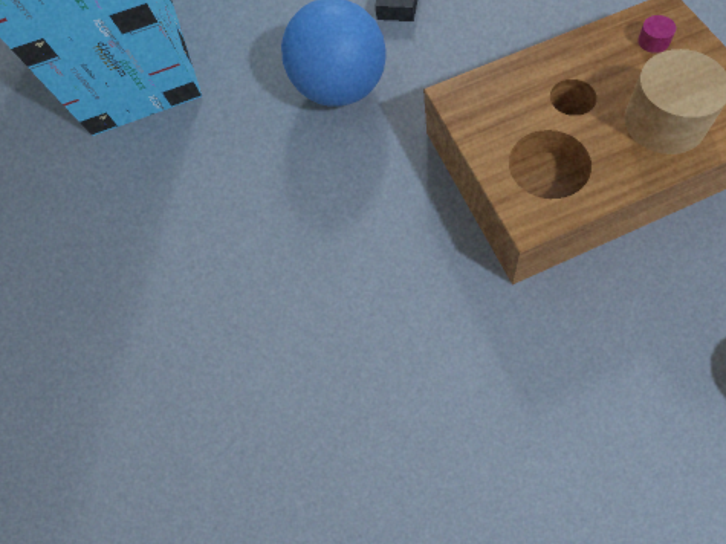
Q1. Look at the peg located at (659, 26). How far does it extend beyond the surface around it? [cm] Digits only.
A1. 1

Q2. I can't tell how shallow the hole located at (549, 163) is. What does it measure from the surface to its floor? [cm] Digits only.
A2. 2

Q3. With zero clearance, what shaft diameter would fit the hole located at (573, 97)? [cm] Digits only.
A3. 2

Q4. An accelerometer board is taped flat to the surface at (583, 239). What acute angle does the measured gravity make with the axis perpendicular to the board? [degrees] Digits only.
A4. 90

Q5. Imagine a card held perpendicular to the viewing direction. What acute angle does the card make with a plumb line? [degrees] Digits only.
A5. 66

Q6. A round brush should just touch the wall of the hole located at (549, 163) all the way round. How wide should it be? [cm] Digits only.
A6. 4

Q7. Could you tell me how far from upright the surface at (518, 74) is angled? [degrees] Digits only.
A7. 90

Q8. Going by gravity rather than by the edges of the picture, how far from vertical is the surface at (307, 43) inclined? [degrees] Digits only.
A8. 54

